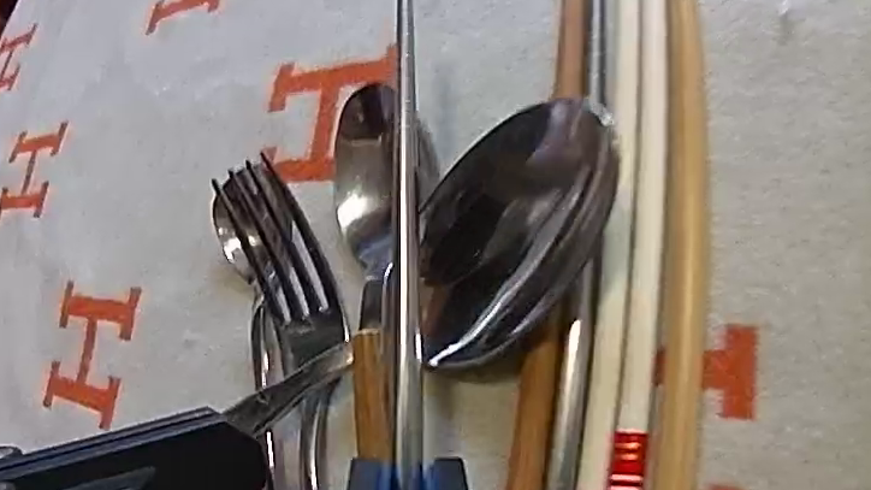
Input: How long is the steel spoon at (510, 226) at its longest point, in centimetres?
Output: 5.4cm
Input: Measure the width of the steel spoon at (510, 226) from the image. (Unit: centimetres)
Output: 3.2cm
